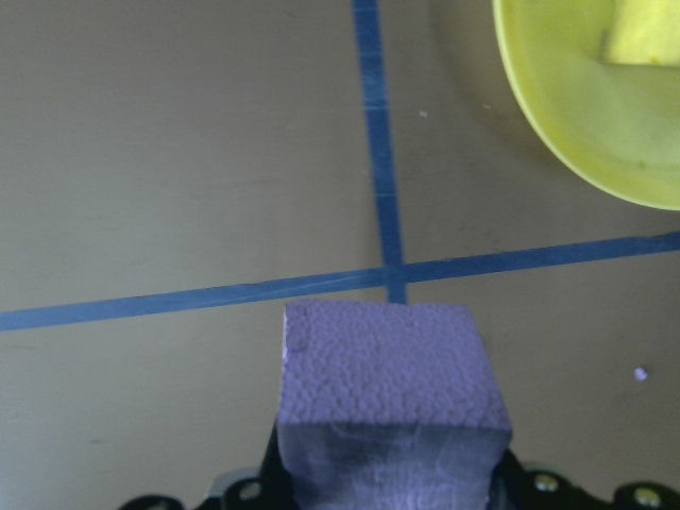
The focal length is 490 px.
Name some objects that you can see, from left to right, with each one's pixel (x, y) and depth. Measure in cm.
- yellow bowl: [617, 128]; 19.8 cm
- yellow foam block: [643, 32]; 18.5 cm

